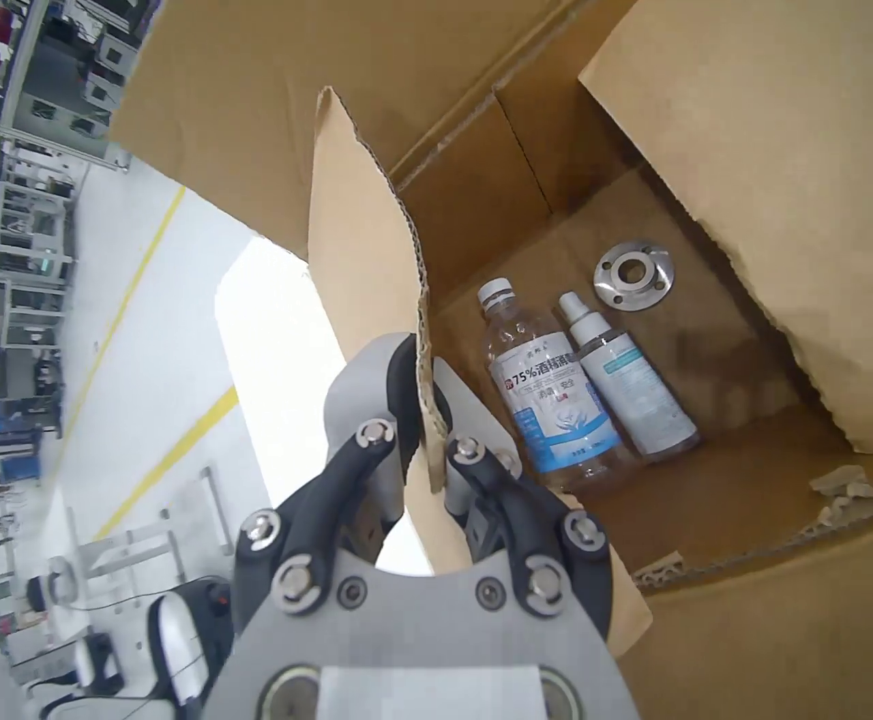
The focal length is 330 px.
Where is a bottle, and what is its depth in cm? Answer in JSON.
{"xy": [623, 376], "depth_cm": 20.3}
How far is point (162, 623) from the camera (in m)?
1.370
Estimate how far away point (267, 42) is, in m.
0.124
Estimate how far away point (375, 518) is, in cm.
8.4
